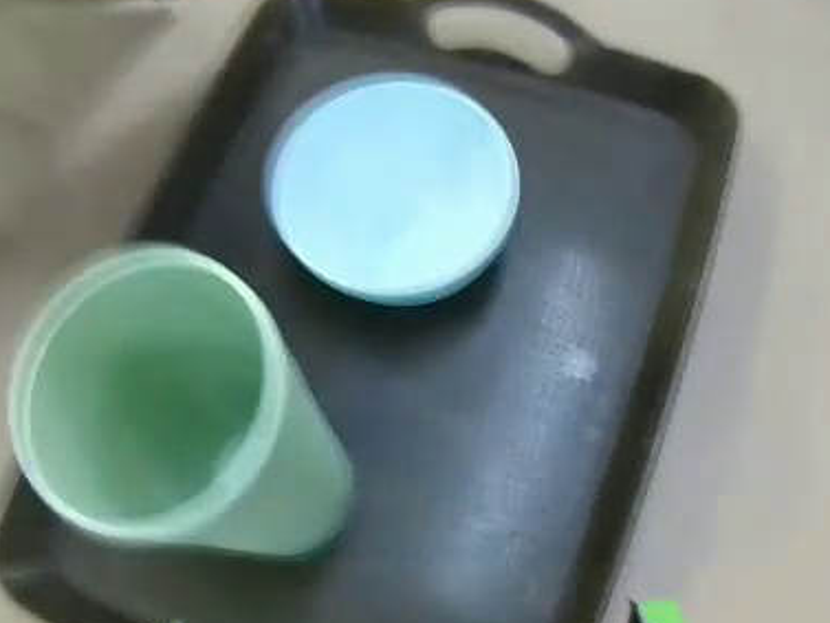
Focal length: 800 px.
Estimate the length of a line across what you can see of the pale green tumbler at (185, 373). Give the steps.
Actual size ≈ 8.7 cm
Opposite edges: (173, 544), (195, 254)
Apparent size = √((195 − 173)² + (544 − 254)²) = 291 px
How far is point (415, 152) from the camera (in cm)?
36.4
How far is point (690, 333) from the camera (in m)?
0.343
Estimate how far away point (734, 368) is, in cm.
36.6
